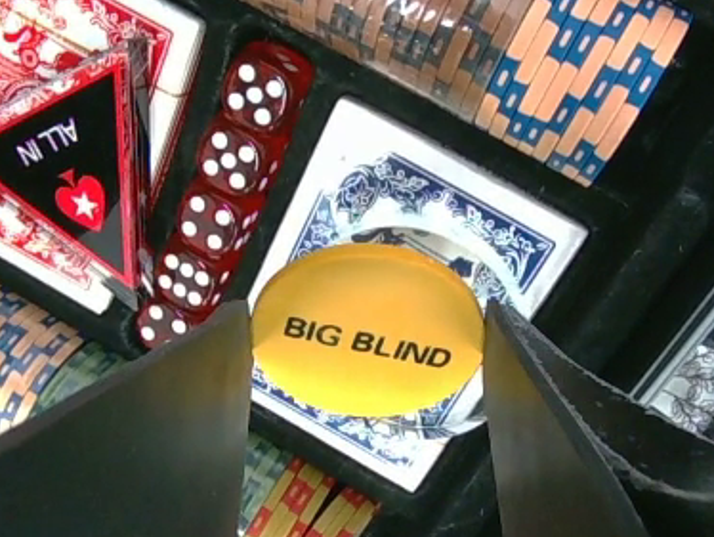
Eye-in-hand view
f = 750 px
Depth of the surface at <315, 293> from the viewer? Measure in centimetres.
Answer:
14.9
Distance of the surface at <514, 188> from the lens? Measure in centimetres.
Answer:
16.8
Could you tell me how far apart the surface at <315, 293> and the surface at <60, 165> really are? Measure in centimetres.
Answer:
8.4
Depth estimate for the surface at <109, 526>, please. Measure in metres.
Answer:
0.065
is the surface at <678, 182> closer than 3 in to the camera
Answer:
no
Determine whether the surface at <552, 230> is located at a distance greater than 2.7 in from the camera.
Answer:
yes
